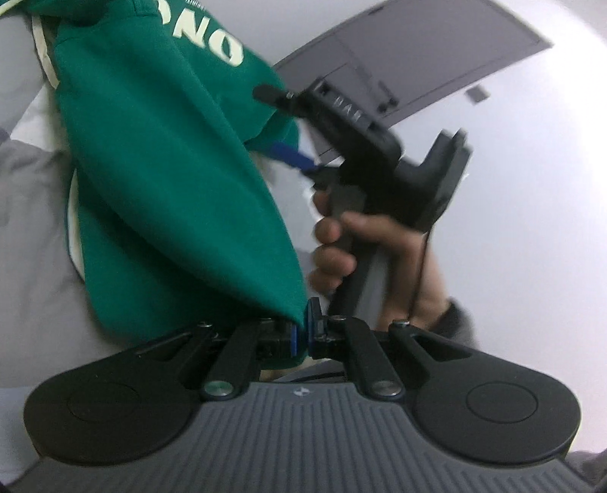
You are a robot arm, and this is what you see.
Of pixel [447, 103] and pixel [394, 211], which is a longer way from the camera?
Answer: pixel [447, 103]
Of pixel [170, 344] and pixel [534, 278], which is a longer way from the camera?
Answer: pixel [534, 278]
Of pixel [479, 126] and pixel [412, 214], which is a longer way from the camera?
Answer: pixel [479, 126]
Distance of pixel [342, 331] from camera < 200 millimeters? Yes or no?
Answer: yes
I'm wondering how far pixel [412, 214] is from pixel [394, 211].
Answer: approximately 17 millimeters
